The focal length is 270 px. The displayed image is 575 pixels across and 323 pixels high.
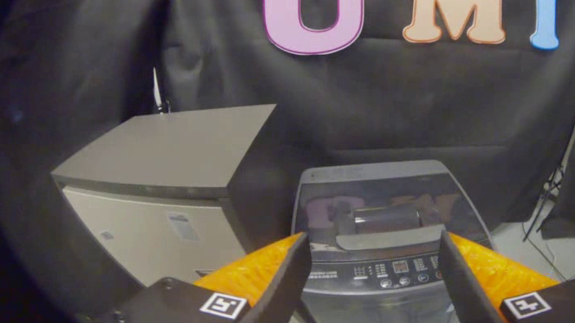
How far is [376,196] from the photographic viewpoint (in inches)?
21.20

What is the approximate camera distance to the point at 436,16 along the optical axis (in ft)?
1.635

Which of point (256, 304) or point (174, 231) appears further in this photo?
point (174, 231)

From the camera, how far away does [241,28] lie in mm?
649

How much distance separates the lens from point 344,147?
31.10 inches

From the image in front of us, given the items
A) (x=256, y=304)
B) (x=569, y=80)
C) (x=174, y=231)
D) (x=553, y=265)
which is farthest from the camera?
(x=553, y=265)

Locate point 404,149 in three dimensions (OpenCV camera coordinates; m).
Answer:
(0.350, -0.040, 0.751)

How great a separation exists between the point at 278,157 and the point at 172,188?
0.260 meters

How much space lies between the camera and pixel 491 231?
1000mm

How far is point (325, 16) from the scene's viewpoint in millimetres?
581

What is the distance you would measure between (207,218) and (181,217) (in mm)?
38

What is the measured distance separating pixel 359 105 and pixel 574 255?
1362 millimetres

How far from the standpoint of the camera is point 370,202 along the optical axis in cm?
52.8

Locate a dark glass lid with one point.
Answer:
(376, 239)

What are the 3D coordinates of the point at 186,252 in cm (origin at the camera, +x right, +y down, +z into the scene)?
(-15.6, 14.6, 34.5)

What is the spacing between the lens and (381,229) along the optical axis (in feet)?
1.503

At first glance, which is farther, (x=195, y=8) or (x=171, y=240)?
(x=195, y=8)

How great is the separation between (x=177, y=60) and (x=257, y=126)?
46.8cm
